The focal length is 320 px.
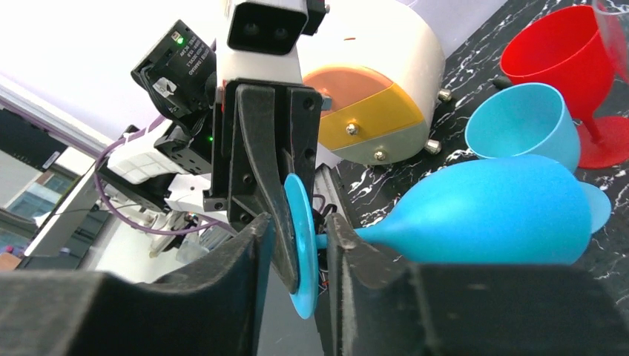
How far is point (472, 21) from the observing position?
0.68 m

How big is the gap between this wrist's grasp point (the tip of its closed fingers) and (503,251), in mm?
104

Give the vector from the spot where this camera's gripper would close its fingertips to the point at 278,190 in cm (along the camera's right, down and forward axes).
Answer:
(-1.4, -1.2, 4.0)

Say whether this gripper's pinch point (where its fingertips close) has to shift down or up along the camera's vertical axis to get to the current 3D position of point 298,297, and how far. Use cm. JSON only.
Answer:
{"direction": "down", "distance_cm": 4.6}

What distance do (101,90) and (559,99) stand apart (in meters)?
0.77

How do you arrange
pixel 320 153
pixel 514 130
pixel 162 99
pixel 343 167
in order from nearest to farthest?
pixel 162 99 < pixel 514 130 < pixel 343 167 < pixel 320 153

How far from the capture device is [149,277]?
7.801 ft

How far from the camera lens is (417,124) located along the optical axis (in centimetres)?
49.7

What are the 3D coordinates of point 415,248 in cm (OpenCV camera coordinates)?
(5.6, 3.7, 17.9)

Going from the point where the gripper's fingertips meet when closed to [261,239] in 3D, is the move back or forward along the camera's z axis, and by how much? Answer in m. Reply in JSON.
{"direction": "back", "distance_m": 0.021}

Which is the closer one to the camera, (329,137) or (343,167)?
(329,137)

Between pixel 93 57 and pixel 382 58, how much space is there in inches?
22.26

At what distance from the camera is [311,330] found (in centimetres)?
55.1

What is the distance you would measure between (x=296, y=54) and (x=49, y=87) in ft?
2.28

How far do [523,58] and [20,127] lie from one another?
1.01 meters

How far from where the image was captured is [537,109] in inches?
12.10

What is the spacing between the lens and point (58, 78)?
64.2 centimetres

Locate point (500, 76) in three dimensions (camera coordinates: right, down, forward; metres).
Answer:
(0.313, -0.177, 0.539)

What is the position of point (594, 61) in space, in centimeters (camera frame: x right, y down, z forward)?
(24.4, -10.4, 27.8)

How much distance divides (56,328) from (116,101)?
782 millimetres

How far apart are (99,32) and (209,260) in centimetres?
71.3

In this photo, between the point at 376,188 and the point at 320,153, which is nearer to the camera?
the point at 376,188

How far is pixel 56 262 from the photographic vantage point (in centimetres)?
209.1

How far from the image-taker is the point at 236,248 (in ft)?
0.33

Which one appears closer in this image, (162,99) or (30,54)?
(162,99)

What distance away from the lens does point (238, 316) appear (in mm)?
95

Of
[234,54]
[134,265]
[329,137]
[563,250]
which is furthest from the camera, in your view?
[134,265]
